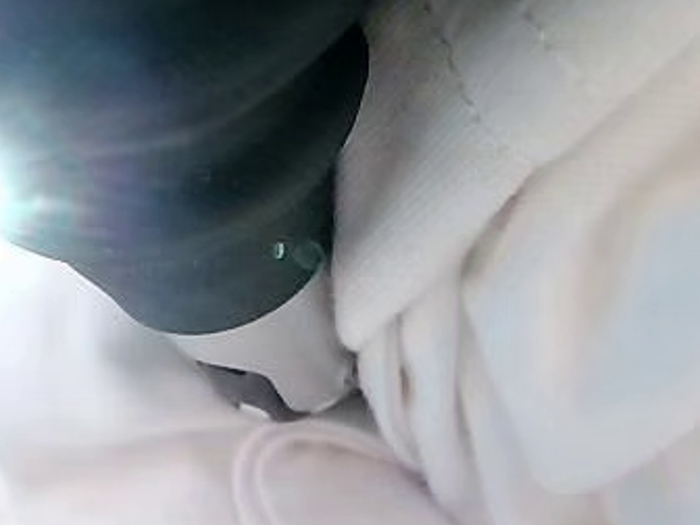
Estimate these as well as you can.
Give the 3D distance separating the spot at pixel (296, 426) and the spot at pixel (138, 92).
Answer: 47 millimeters.
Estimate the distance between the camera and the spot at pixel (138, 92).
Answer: 51 millimeters.
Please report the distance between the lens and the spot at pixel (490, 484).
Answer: 81 millimeters.
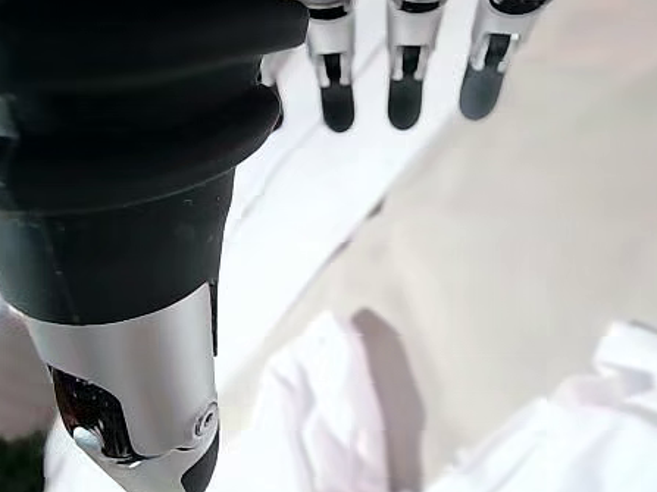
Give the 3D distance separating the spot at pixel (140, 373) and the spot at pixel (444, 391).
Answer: 283 millimeters.
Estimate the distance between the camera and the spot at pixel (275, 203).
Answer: 724 millimeters.
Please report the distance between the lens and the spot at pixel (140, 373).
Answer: 67 millimeters.
